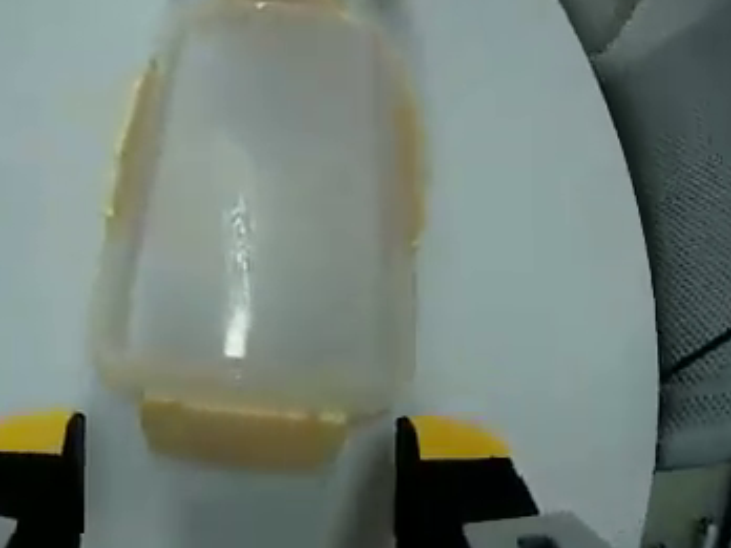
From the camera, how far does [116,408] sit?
0.12m

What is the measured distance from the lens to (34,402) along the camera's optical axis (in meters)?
0.12

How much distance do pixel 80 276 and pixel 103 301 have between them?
13 millimetres

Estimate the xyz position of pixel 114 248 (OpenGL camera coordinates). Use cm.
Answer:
(-8.7, 0.7, -13.8)

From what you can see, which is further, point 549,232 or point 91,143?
point 549,232

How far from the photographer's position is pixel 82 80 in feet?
0.49

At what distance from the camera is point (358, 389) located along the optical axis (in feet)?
0.49

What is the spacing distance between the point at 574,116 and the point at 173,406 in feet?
0.78

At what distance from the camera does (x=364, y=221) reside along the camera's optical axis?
0.17 metres

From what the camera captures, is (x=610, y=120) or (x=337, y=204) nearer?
(x=337, y=204)

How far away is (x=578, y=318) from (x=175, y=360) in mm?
166

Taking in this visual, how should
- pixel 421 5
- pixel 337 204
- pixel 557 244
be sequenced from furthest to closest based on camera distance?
1. pixel 421 5
2. pixel 557 244
3. pixel 337 204

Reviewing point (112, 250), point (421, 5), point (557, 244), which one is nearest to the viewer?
point (112, 250)

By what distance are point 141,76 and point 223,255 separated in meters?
0.09

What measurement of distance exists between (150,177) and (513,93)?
0.590 feet

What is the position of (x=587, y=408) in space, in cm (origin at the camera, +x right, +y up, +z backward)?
(10.2, -6.1, -17.4)

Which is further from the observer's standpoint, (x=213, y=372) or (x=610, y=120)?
(x=610, y=120)

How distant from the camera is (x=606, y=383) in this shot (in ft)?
0.59

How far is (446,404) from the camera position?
15.7 centimetres

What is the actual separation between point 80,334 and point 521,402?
0.544 feet

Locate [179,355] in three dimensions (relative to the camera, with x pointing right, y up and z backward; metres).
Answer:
(-0.060, -0.028, -0.136)

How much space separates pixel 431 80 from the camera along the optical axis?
19.5 cm

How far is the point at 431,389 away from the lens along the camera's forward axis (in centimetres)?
15.7
